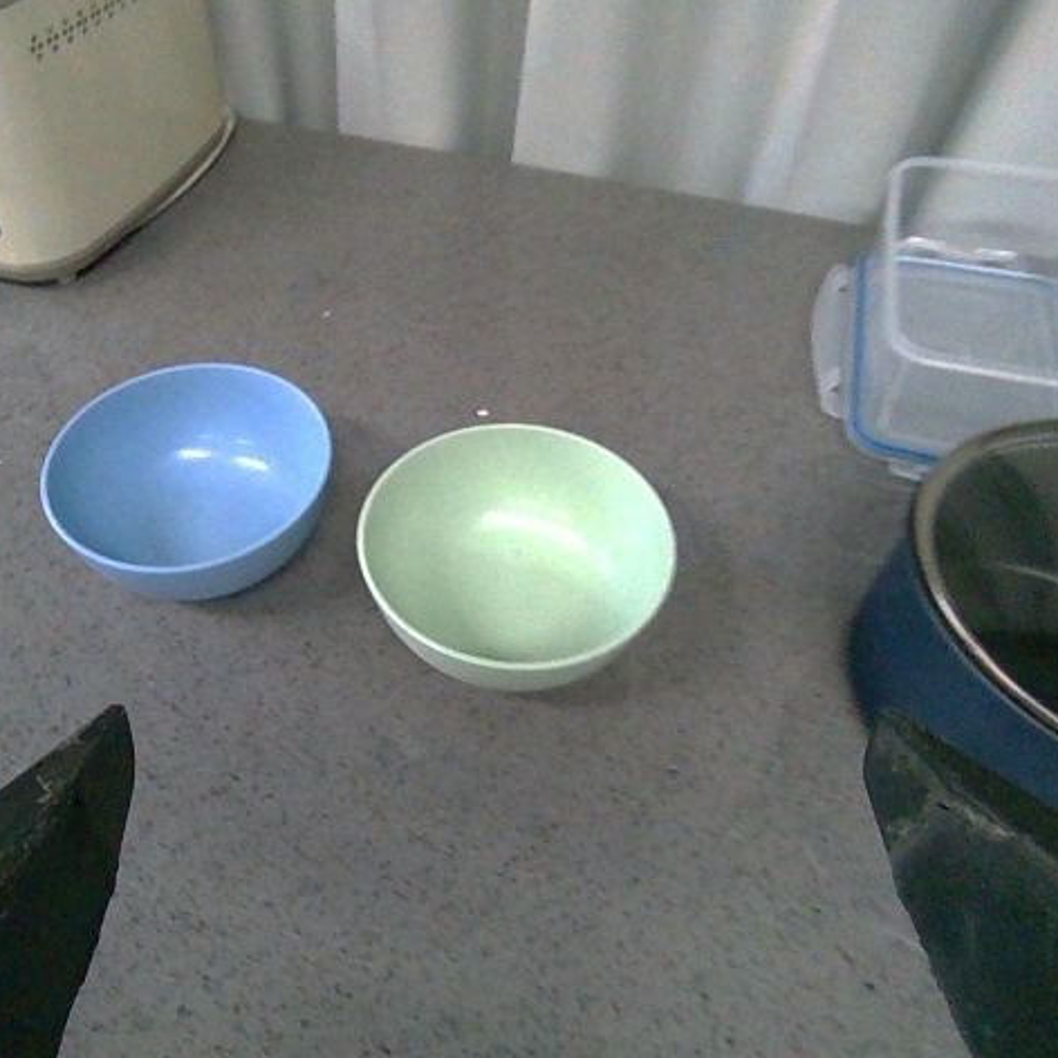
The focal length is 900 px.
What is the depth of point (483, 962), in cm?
32.1
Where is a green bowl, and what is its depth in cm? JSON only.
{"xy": [514, 543], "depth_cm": 43.8}
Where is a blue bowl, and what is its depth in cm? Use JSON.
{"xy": [187, 480], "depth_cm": 46.4}
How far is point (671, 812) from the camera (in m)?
0.354
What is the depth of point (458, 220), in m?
0.650
